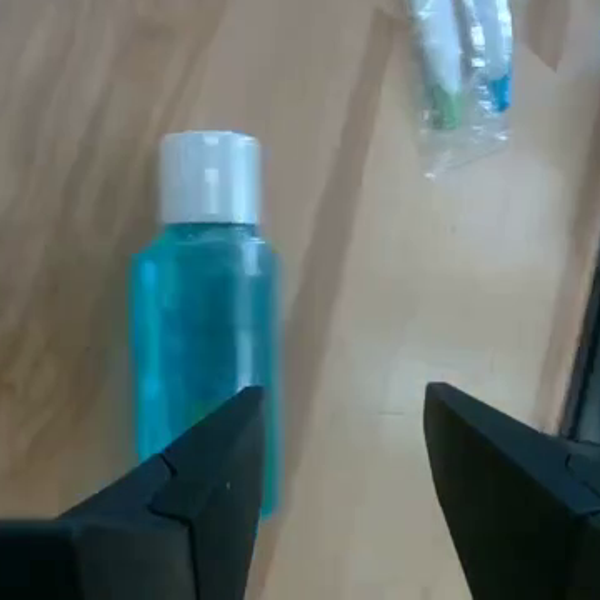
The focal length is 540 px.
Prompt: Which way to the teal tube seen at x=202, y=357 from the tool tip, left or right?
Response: left

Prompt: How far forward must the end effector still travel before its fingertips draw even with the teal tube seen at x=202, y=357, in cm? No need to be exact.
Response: 1 cm

